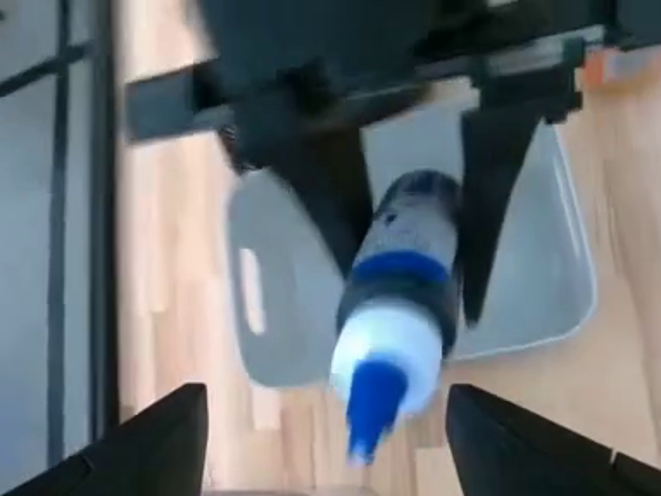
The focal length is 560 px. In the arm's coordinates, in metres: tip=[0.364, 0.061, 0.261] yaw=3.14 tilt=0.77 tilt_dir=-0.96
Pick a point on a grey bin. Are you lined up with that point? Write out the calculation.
Grey bin: at (551, 294)
Spot straight below the gripper: (374, 420)
Error right in the picture ≈ 0.031 m
Error up in the picture ≈ 0.087 m
Picture right, in the arm's axes = (cos(yaw), sin(yaw)) = (cos(3.14), sin(3.14)) = (-1.000, 0.002)
Picture up, in the arm's axes = (-sin(yaw), cos(yaw)) = (-0.002, -1.000)
Move = error right × picture right + error up × picture up = 0.031 × (-1.000, 0.002) + 0.087 × (-0.002, -1.000) = (-0.031, -0.087) m
Target = tip + move = (0.364, 0.061) + (-0.031, -0.087) = (0.333, -0.026) m
Length of the move = √((-0.031)² + (-0.087)²) = 0.092 m
Lined up (within 0.02 m)? 0.092 ≥ 0.02, so no
